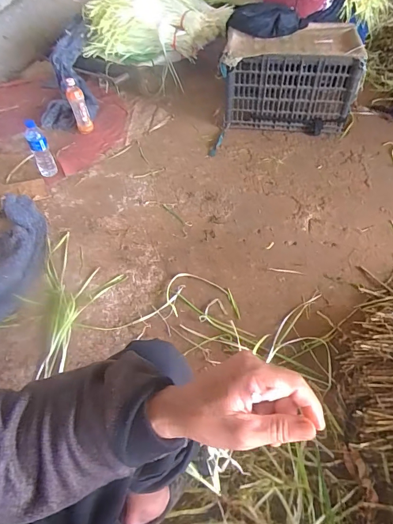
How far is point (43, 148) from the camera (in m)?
1.27
